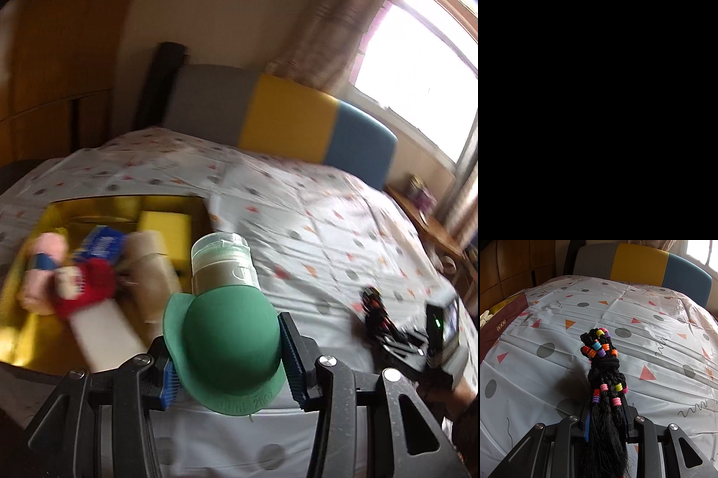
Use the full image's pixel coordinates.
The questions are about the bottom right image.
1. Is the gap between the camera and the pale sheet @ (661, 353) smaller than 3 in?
No.
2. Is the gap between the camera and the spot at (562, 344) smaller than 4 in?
No.
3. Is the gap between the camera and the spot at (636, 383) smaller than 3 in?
No.
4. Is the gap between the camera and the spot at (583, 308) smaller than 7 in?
No.
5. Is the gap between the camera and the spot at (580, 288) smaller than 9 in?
No.
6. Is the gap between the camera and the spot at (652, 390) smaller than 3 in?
No.
